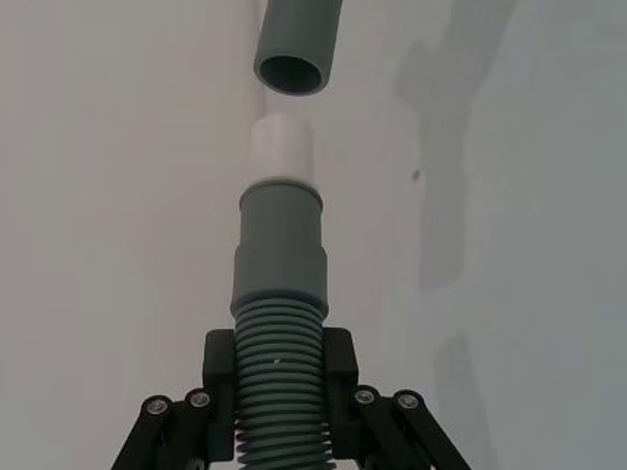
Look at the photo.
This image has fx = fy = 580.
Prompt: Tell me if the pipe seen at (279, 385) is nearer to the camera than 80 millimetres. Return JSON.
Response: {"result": false}

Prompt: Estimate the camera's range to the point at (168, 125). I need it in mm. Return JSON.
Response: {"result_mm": 372}

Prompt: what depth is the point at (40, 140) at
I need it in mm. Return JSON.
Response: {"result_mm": 374}

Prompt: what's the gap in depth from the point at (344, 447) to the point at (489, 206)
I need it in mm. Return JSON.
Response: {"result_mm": 87}

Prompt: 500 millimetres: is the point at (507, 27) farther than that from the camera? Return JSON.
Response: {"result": false}

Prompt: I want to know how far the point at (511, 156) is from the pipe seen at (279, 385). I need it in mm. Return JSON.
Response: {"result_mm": 132}

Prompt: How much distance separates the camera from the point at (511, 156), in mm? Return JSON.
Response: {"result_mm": 224}

